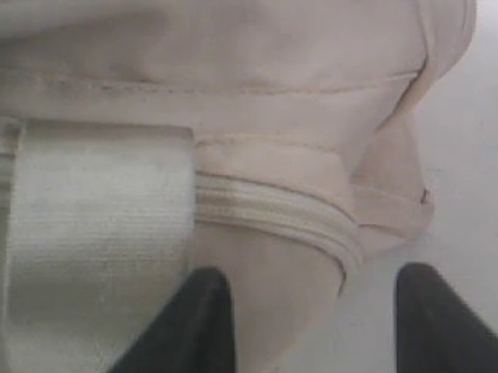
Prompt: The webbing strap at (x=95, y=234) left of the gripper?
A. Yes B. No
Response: A

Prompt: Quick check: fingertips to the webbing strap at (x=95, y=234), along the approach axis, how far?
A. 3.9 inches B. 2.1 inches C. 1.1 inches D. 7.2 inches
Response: B

